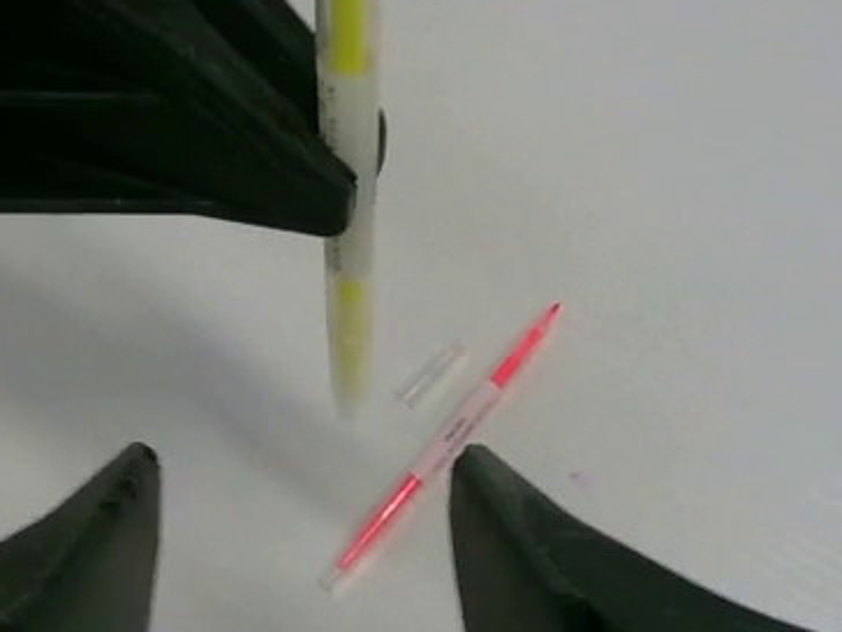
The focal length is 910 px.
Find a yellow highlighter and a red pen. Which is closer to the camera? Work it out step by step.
Yellow highlighter: at (355, 42), depth ≈ 13.5 cm
Red pen: at (473, 406), depth ≈ 36.0 cm
Comparison: 13.5 < 36.0
Closer: yellow highlighter
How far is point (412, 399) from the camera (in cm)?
37.0
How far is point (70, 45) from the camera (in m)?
0.144
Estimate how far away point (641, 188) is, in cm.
38.8
